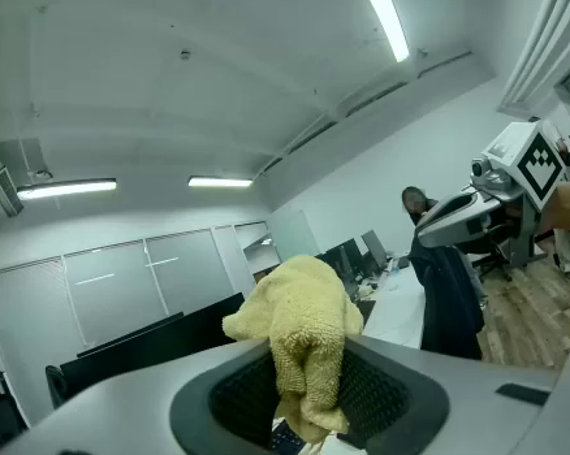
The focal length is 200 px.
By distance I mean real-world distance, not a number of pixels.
> Q: distance between the spot at (361, 232) and the spot at (325, 72)?
9.2 ft
> Give me the range from the camera to the spot at (158, 289).
8.4 ft
> The spot at (236, 128) farther than the spot at (325, 72) by?
2.5 ft
> I need the actual distance from the spot at (413, 104) to the spot at (158, 289), not the on-screen one.
17.2 ft
> How far off is the spot at (413, 104) from whoever took this picture?
9.3 ft
